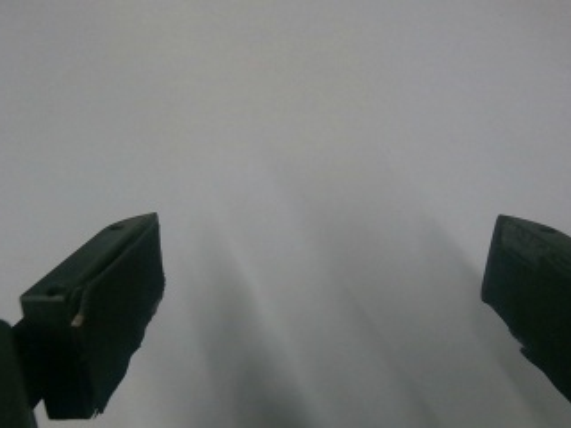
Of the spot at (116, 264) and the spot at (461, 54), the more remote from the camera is the spot at (461, 54).
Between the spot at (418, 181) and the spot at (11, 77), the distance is 23 centimetres.
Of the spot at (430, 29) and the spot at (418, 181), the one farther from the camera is the spot at (430, 29).
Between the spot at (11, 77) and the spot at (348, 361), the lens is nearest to the spot at (348, 361).
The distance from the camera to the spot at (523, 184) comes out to 17 centimetres.
